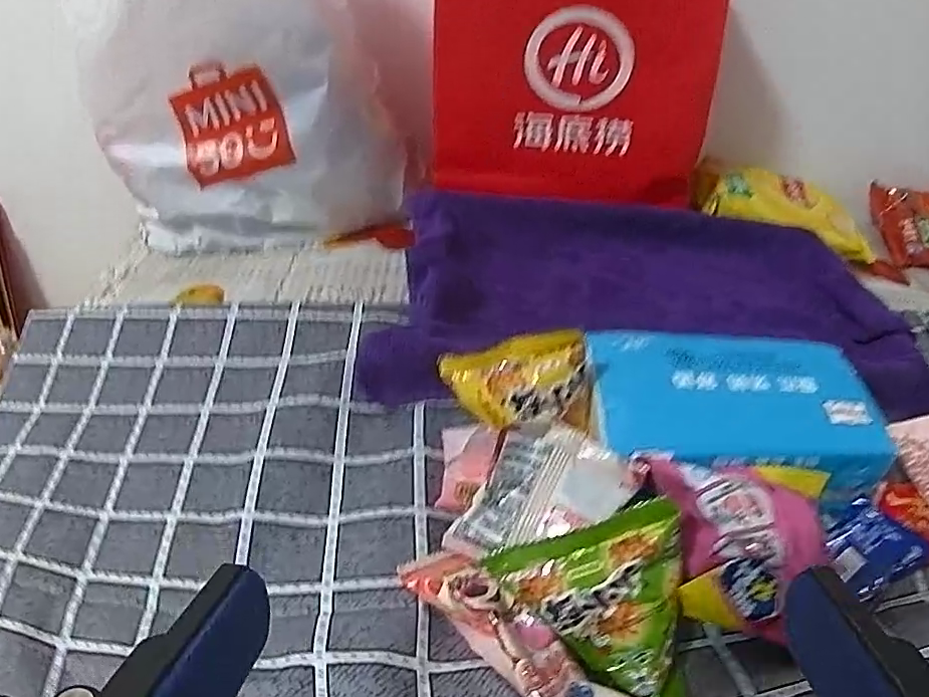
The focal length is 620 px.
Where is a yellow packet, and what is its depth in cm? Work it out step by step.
Position in the image: (508, 380)
Opposite edges: (442, 381), (593, 381)
Span in pixels = 593 - 442 = 151 px
True span ≈ 7.0 cm
Distance = focal length * true span / span in pixels = 620 * 7.0 / 151 = 28.7 cm
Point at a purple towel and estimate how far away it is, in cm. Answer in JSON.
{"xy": [619, 269], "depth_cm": 47.1}
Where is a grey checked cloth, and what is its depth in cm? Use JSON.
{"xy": [158, 461], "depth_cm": 29.0}
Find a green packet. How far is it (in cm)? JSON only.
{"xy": [610, 591], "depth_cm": 21.1}
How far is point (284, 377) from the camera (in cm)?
34.7
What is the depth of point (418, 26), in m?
0.487
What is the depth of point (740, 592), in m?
0.222
